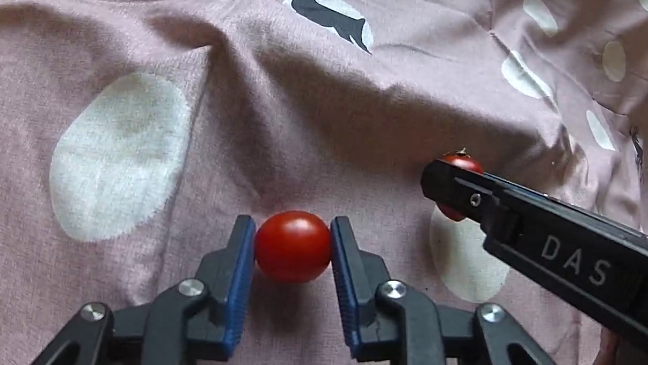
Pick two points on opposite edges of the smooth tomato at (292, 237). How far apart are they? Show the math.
Physical span ≈ 2.6 cm
Edges: (292, 210), (292, 283)
Span in pixels = 283 − 210 = 73 px
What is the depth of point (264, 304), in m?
0.12
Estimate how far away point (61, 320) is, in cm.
7.8
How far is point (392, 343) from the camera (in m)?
0.06
